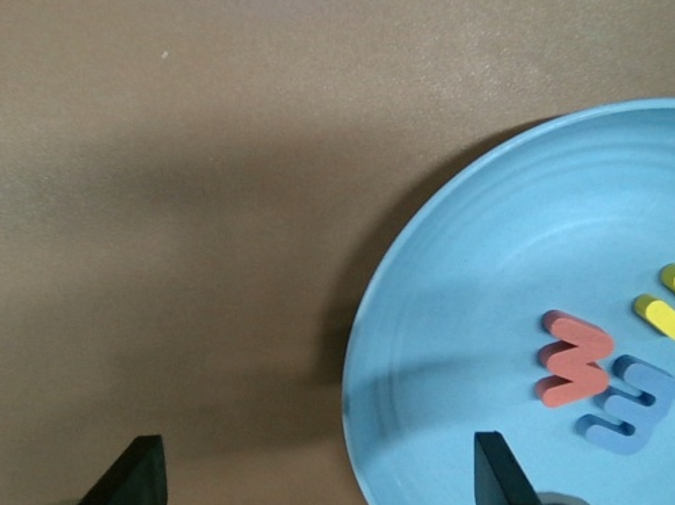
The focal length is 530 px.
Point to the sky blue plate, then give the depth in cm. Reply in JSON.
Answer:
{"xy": [502, 260], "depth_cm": 18.4}

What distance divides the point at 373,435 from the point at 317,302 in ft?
0.17

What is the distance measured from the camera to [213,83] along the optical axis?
178 millimetres

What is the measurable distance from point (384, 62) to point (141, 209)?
9.9 centimetres

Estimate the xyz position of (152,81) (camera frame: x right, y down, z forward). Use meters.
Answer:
(-0.062, -0.058, 0.178)

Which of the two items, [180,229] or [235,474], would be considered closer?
[180,229]

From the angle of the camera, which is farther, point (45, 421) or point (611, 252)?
point (45, 421)

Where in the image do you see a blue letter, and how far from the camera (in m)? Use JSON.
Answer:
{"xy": [630, 404], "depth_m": 0.191}

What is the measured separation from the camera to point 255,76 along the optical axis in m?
0.18

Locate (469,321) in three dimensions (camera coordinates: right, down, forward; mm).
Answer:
(48, 25, 190)

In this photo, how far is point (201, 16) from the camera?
17.3 centimetres

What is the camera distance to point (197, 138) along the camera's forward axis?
18.2cm

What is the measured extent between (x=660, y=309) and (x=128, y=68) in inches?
7.96

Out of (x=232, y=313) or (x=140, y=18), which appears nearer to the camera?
(x=140, y=18)

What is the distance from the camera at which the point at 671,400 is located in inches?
7.50

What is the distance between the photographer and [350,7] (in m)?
0.17

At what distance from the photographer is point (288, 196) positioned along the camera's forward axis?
0.611 ft

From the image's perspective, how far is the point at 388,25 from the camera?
0.564ft

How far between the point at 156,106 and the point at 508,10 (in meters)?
0.12
